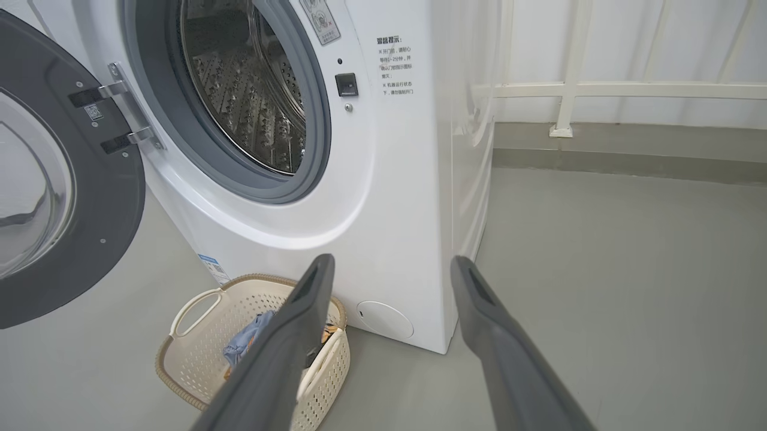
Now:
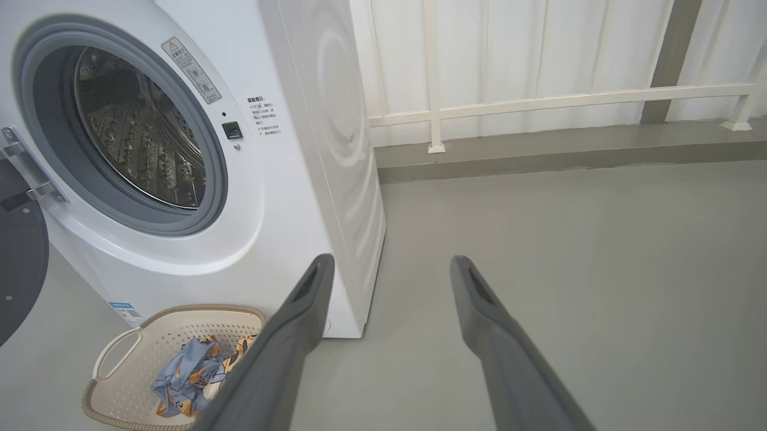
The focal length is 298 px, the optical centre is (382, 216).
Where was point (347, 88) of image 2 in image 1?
[487, 42]
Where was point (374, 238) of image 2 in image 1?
[476, 234]
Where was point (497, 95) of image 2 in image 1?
[657, 73]
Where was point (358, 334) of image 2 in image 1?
[443, 348]
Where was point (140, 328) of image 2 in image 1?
[221, 289]
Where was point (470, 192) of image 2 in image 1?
[597, 193]
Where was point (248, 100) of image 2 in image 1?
[377, 41]
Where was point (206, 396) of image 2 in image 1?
hidden
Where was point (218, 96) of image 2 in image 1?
[337, 34]
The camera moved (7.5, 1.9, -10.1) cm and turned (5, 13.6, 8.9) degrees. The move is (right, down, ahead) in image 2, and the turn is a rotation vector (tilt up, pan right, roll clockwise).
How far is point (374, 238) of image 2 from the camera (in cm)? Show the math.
Same point in image 1: (476, 234)
Lens distortion: small
With the camera's turn undone = (476, 234) rotated by (-5, -13.6, -8.9) degrees = (407, 250)
Disparity in x = 407 − 374 = 33 px
Pixels from centre = 407 − 382 = 25 px
Depth = (focal length × move right − pixels from centre × move ahead) ÷ disparity = (298 × 7.5 − 25 × (-10.1)) ÷ 33 = (2235 − (-252.5)) ÷ 33 = 2487.5 ÷ 33 = 75.4 cm
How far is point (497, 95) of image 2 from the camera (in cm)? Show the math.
Same point in image 1: (657, 73)
Lens distortion: too large to triangulate
Estimated depth ≈ 111.8 cm
